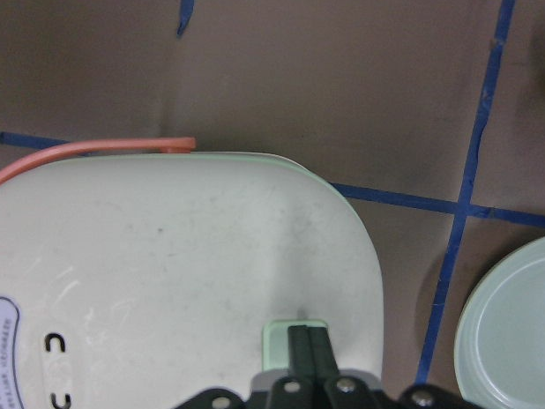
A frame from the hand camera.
deeper object, the spot at pixel (260, 196) vs the spot at pixel (92, 84):
The spot at pixel (92, 84)
the spot at pixel (286, 386) camera range:
114 millimetres
camera-to-spot at pixel (64, 95) distance:
329 millimetres
camera-to-spot at pixel (119, 114) distance:
330 millimetres
distance from camera to the spot at pixel (382, 119):
326 millimetres
distance the spot at pixel (15, 42) to the spot at pixel (64, 95):
55 millimetres
the spot at pixel (15, 42) depth (from camera):
322 millimetres
the spot at pixel (92, 84)–the spot at pixel (260, 196) distance:
240 millimetres
